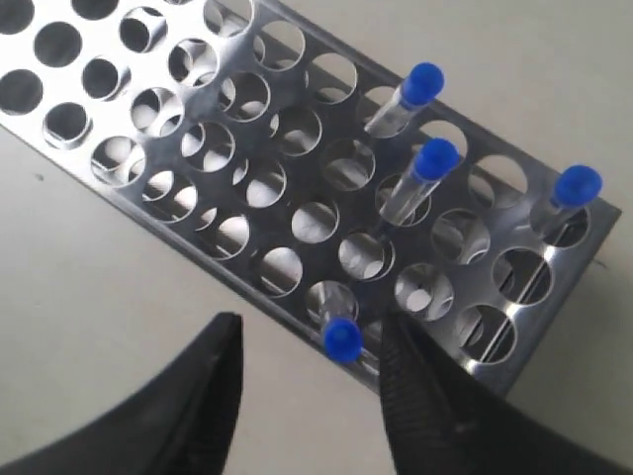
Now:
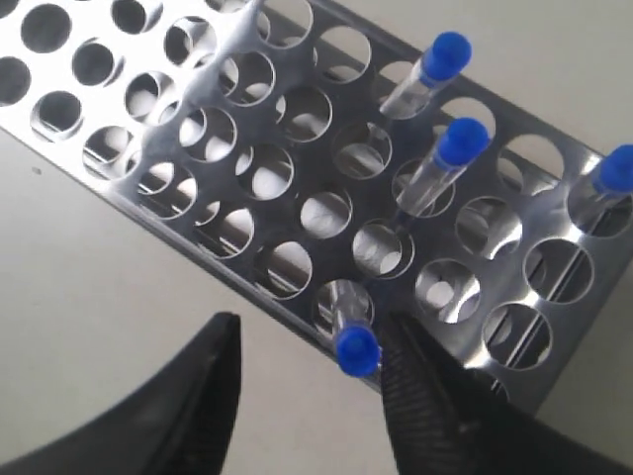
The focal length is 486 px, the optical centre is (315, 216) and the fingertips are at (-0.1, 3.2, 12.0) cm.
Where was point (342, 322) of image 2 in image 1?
[329, 318]
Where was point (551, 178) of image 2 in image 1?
[517, 194]
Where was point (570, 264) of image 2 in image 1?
[533, 271]
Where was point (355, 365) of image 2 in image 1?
[340, 353]
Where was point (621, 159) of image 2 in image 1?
[573, 177]
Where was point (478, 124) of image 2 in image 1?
[449, 144]
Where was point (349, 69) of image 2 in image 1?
[338, 91]
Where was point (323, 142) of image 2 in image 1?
[313, 157]
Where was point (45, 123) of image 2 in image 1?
[51, 132]
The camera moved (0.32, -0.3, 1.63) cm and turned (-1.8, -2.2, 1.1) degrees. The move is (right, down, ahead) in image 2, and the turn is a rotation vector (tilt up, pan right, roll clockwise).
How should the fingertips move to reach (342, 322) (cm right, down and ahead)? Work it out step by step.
Same point in image 1: (329, 318)
Lens distortion: small
With the camera's turn undone = (329, 318) rotated by (1.8, 2.2, -1.1) degrees = (349, 302)
Disparity in y = 302 - 322 = -20 px
Pixels from centre = 302 - 216 = 86 px
Depth = (focal length * move down - pixels from centre * move ahead) / disparity = (486 * (-0.3) - 86 * 1.63) / (-20) = (-145.8 - 140.18) / (-20) = -285.98 / (-20) = 14.3 cm
Right of the camera = (x - centre x) * depth / focal length = (342 - 315) * 14.3 / 486 = 0.8 cm
Down from the camera = (y - centre y) * depth / focal length = (322 - 216) * 14.3 / 486 = 3.1 cm
From the fingertips = (right, down, depth) - fingertips = (0.8, 3.1, 14.3) - (-0.1, 3.2, 12.0) = (0.9, -0.1, 2.3) cm
Between the fingers? no
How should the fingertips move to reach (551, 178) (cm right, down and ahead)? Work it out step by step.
Same point in image 1: (517, 194)
Lens distortion: small
With the camera's turn undone = (517, 194) rotated by (1.8, 2.2, -1.1) degrees = (539, 174)
Disparity in x = 539 - 551 = -12 px
Pixels from centre = 539 - 315 = 224 px
Depth = (focal length * move right - pixels from centre * move ahead) / disparity = (486 * 0.32 - 224 * 1.63) / (-12) = (155.52 - 365.12) / (-12) = -209.6 / (-12) = 17.5 cm
Right of the camera = (x - centre x) * depth / focal length = (551 - 315) * 17.5 / 486 = 8.5 cm
Down from the camera = (y - centre y) * depth / focal length = (178 - 216) * 17.5 / 486 = -1.4 cm
From the fingertips = (right, down, depth) - fingertips = (8.5, -1.4, 17.5) - (-0.1, 3.2, 12.0) = (8.6, -4.6, 5.5) cm
Between the fingers? no
